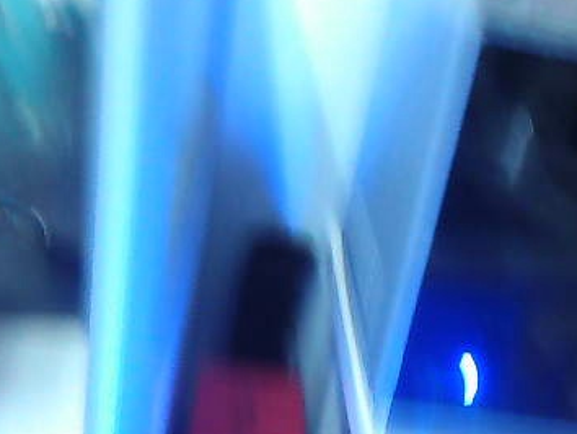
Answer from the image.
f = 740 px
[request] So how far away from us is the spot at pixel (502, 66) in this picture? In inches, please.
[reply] Estimated at 14.8 in.
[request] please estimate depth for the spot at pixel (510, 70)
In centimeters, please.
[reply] Estimated at 37.6 cm.
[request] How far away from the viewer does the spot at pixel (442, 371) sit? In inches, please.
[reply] Close to 16.8 in.
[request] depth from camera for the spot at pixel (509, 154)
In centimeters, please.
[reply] 39.2 cm, roughly.
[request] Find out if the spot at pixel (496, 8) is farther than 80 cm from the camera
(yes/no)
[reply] no
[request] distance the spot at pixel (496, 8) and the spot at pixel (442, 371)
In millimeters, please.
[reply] About 205 mm apart.
